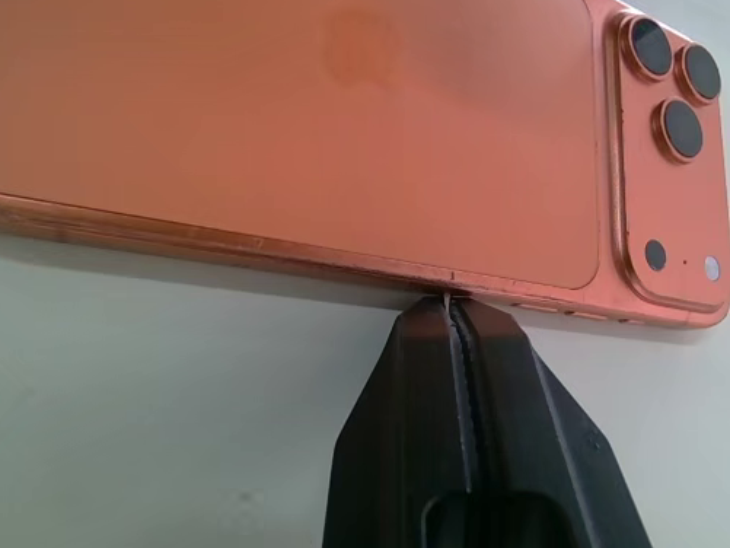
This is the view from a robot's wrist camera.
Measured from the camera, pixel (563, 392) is 7.0 centimeters away.
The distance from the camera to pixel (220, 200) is 8.4 centimeters.
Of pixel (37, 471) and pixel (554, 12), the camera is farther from pixel (554, 12).
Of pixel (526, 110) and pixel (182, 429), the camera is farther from pixel (526, 110).
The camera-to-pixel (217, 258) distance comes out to 8.5 centimeters.
